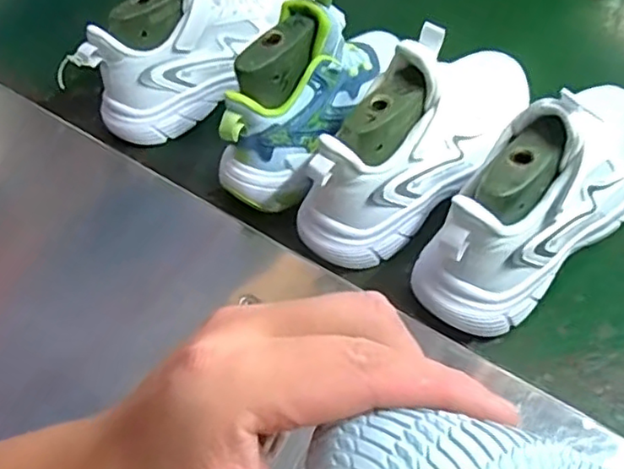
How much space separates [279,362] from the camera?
0.16m

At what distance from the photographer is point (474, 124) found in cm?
53.2

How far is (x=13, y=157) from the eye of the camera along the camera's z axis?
1529mm

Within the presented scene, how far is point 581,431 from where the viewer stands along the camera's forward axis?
15.33 inches

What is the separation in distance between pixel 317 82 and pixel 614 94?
0.26 m

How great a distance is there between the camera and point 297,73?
50.0 centimetres

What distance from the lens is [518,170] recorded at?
0.41m

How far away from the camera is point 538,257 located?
0.44 m

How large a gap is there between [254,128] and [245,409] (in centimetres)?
36.4

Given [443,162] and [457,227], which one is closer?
[457,227]

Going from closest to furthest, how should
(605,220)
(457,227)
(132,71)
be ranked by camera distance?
(457,227) < (605,220) < (132,71)

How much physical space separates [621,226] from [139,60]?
17.57 inches

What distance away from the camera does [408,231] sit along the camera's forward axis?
51.4 cm

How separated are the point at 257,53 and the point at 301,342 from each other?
35.7 cm

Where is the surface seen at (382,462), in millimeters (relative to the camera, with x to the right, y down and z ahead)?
(16, 53, 146)

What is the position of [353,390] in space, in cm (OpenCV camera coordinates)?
(1.0, 3.9, 15.7)

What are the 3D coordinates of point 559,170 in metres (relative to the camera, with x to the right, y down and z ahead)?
(0.172, -0.045, 0.435)

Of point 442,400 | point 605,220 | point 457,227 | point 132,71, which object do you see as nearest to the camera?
point 442,400

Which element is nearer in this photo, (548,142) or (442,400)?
(442,400)

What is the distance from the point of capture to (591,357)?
1.501ft

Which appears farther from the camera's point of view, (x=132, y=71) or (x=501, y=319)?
(x=132, y=71)

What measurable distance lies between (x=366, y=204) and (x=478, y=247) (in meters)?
0.10

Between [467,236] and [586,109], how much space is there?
209mm
